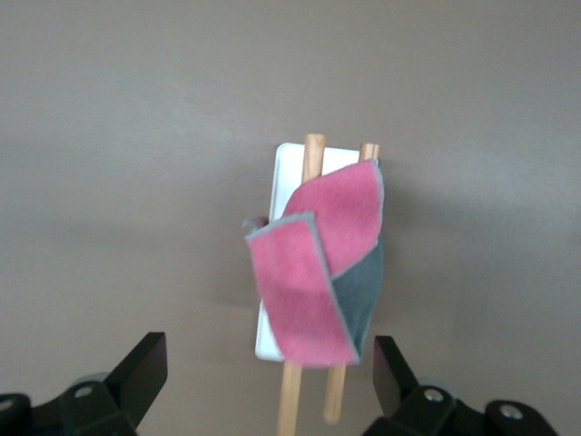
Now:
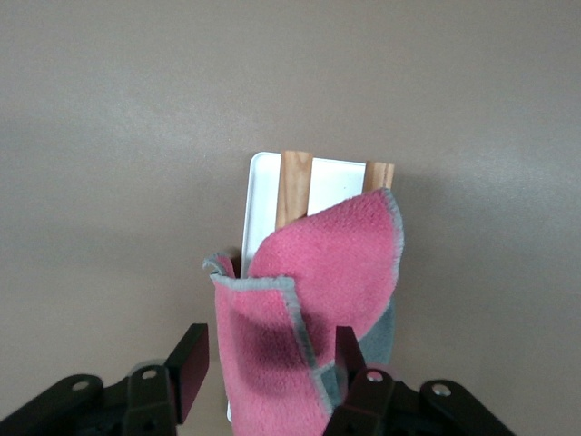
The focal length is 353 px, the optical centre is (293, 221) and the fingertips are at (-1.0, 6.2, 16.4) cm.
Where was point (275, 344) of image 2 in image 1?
[301, 258]
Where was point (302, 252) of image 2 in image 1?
[319, 197]
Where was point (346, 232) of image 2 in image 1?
[346, 184]
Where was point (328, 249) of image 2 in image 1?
[335, 195]
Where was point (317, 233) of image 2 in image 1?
[328, 185]
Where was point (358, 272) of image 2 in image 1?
[355, 213]
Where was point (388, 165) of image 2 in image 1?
[375, 145]
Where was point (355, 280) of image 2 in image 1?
[353, 218]
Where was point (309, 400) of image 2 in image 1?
[323, 296]
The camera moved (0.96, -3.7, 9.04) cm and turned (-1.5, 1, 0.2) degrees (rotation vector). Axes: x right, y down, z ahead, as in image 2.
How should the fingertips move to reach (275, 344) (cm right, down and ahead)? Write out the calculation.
Same point in image 1: (301, 258)
Lens distortion: small
Corrected for the turn = (301, 258) rotated by (1.5, -1, -0.2) degrees = (295, 249)
Disparity in y = 249 - 344 = -95 px
Pixels from centre = 249 - 221 = 28 px
Depth = (focal length * move down - pixels from centre * move ahead) / disparity = (353 * (-3.7) - 28 * 9.04) / (-95) = (-1306.1 - 253.12) / (-95) = -1559.22 / (-95) = 16.4 cm
Right of the camera = (x - centre x) * depth / focal length = (275 - 293) * 16.4 / 353 = -0.8 cm
Down from the camera = (y - centre y) * depth / focal length = (344 - 221) * 16.4 / 353 = 5.7 cm
From the fingertips = (right, down, depth) - fingertips = (-0.8, 5.7, 16.4) - (-1.0, 6.2, 16.4) = (0.2, -0.5, 0.0) cm
Would closing now pinch that exact spot? yes
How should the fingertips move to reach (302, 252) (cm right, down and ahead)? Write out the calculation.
Same point in image 1: (319, 197)
Lens distortion: small
Corrected for the turn = (319, 197) rotated by (1.5, -1, -0.2) degrees = (313, 188)
Disparity in y = 188 - 252 = -64 px
Pixels from centre = 188 - 221 = -33 px
Depth = (focal length * move down - pixels from centre * move ahead) / disparity = (353 * (-3.7) - (-33) * 9.04) / (-64) = (-1306.1 - (-298.32)) / (-64) = -1007.78 / (-64) = 15.7 cm
Right of the camera = (x - centre x) * depth / focal length = (302 - 293) * 15.7 / 353 = 0.4 cm
Down from the camera = (y - centre y) * depth / focal length = (252 - 221) * 15.7 / 353 = 1.4 cm
From the fingertips = (right, down, depth) - fingertips = (0.4, 1.4, 15.7) - (-1.0, 6.2, 16.4) = (1.4, -4.8, -0.7) cm
Would closing now pinch that exact spot? no
